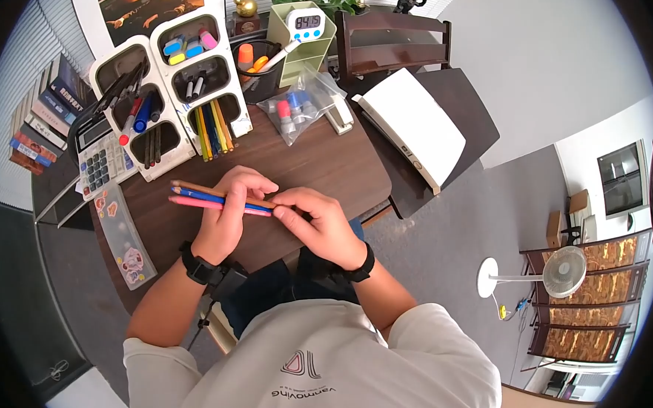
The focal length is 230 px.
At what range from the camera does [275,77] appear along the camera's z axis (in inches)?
15.15

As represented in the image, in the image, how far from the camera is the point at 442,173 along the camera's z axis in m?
0.564

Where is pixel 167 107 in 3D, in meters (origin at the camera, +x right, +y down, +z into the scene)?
(-0.227, -0.134, 0.245)

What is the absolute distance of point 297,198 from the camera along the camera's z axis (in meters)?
0.310

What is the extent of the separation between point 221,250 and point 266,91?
30.5cm

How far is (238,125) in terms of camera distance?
13.38 inches

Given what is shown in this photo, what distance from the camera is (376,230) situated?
1.241m

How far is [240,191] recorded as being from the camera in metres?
0.239

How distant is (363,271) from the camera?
331 mm

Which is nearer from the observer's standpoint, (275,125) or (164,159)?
(164,159)

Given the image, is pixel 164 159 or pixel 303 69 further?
pixel 303 69

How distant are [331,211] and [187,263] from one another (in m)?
0.215

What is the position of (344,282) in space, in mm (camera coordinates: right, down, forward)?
(30, 126, 350)

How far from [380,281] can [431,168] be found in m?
0.346

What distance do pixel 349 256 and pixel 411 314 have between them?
166 mm

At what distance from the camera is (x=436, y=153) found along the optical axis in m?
0.570

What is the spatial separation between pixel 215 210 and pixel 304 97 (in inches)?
10.43

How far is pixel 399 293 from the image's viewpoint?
38.6 centimetres

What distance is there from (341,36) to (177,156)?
1.676ft

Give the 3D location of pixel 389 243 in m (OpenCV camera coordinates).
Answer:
(0.356, 0.228, 1.255)
